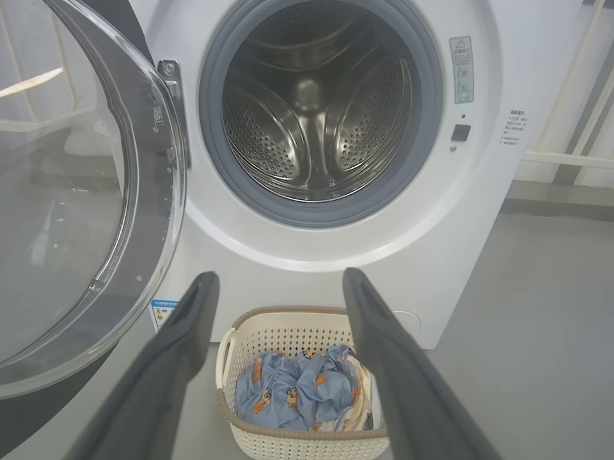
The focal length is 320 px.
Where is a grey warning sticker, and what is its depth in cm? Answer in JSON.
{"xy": [461, 42], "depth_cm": 37.6}
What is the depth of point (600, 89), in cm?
114.4
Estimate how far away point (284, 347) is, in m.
0.59
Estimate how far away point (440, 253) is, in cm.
51.2
